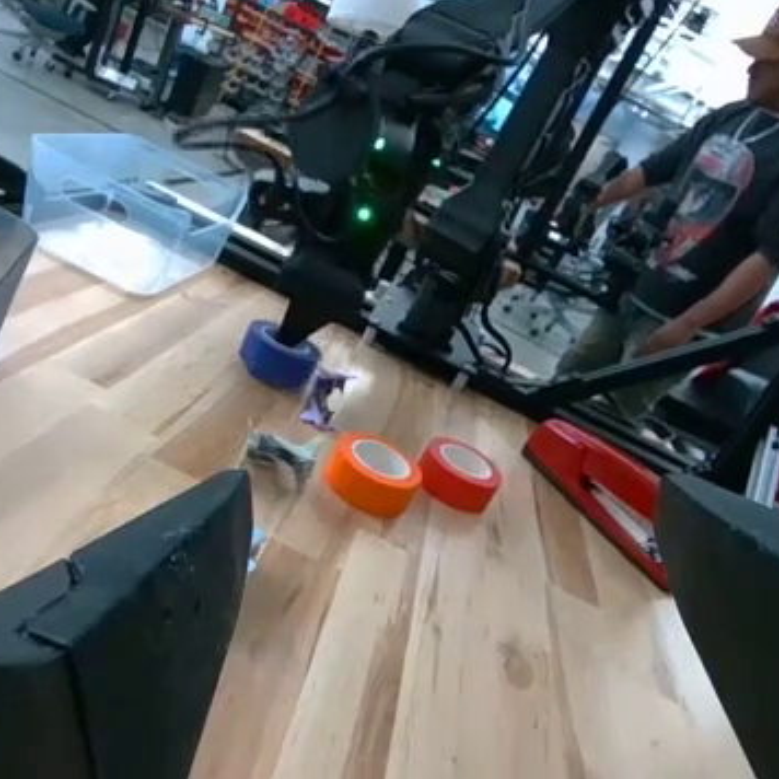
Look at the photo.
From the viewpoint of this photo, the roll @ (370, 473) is 0.456 m away.
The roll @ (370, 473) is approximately 0.059 m in width.
